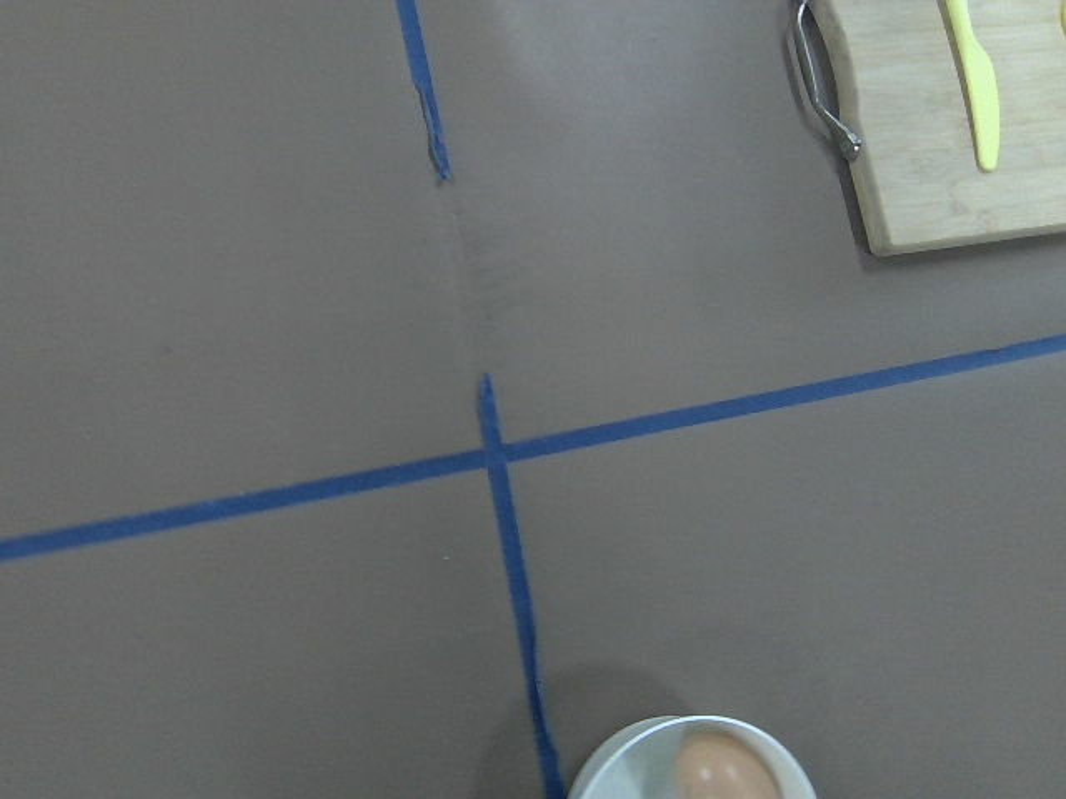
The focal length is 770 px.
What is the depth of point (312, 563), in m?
0.36
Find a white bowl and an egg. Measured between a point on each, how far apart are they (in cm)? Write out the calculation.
White bowl: at (630, 766), depth ≈ 37.2 cm
Egg: at (717, 766), depth ≈ 35.5 cm
Offset across the image ≈ 3.8 cm
Depth offset = 37.2 - 35.5 = 1.7 cm
Distance = sqrt(offset across the image^2 + depth offset^2) = sqrt(3.8^2 + 1.7^2) = 4.2 cm
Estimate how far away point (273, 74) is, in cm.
39.0
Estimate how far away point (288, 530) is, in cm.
36.2
